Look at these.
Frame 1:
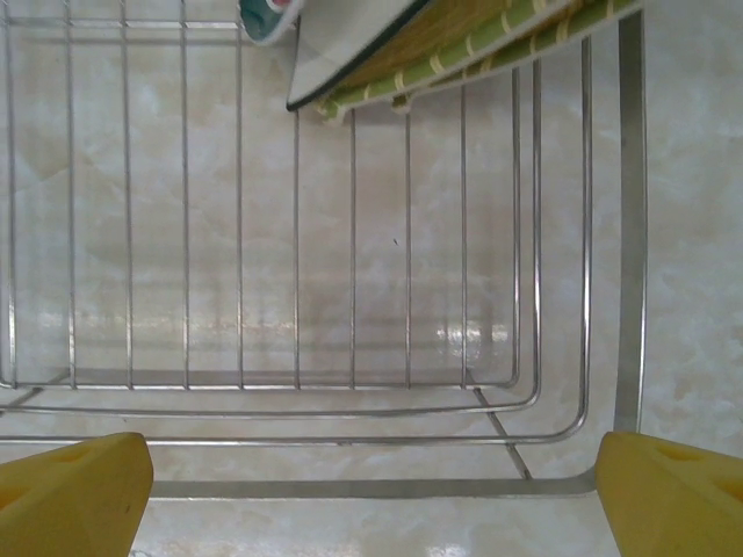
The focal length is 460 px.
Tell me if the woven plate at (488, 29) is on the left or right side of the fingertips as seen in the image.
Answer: right
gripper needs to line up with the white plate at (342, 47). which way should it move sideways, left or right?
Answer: left
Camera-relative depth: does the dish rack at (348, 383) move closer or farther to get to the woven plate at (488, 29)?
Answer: closer
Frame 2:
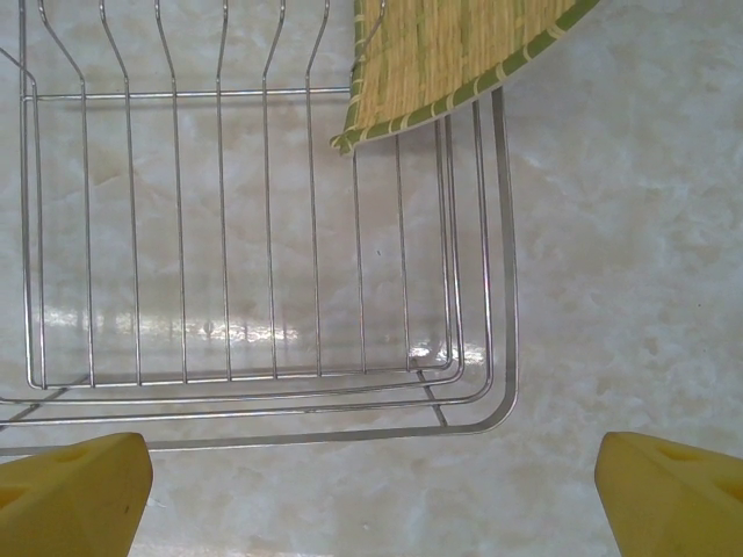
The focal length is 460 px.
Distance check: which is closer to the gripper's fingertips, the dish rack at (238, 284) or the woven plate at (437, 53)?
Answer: the woven plate
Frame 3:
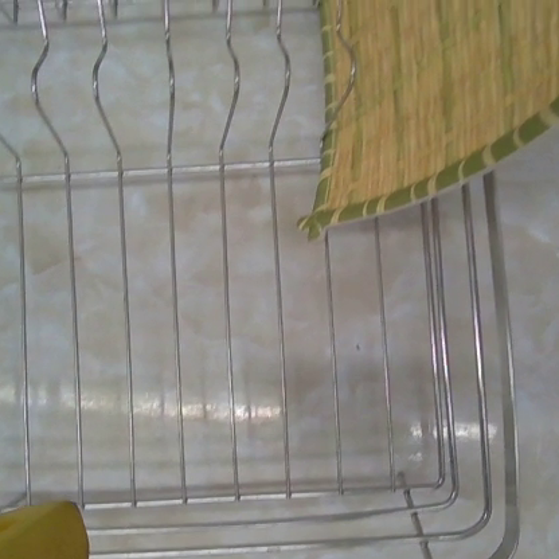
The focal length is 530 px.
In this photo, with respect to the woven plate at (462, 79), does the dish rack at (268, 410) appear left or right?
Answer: left
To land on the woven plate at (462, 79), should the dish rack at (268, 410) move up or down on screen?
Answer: up
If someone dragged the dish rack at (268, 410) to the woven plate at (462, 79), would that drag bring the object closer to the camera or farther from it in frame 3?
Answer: closer
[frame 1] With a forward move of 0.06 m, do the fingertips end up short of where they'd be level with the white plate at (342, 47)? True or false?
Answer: true
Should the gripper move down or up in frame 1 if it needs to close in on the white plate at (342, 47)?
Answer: up
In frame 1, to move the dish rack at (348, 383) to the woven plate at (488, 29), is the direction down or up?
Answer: up
